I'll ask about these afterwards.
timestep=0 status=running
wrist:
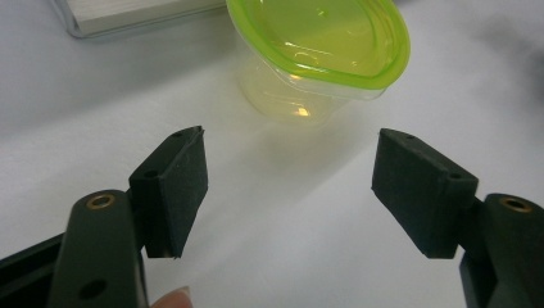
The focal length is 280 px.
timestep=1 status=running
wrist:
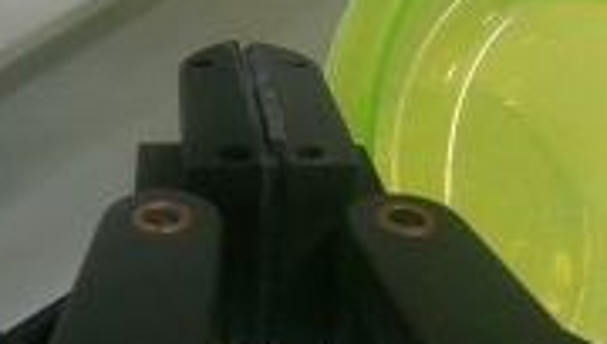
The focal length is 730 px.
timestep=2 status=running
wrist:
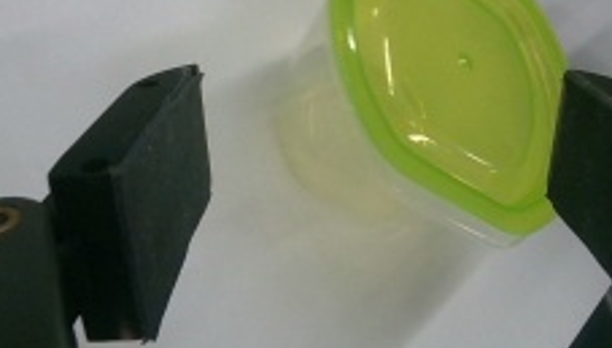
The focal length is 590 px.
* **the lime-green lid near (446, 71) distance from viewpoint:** 174 mm
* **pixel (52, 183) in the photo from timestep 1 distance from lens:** 141 mm
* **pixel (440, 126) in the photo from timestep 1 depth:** 155 mm
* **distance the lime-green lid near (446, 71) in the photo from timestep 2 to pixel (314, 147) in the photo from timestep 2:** 60 mm
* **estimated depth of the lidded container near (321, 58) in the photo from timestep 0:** 141 mm
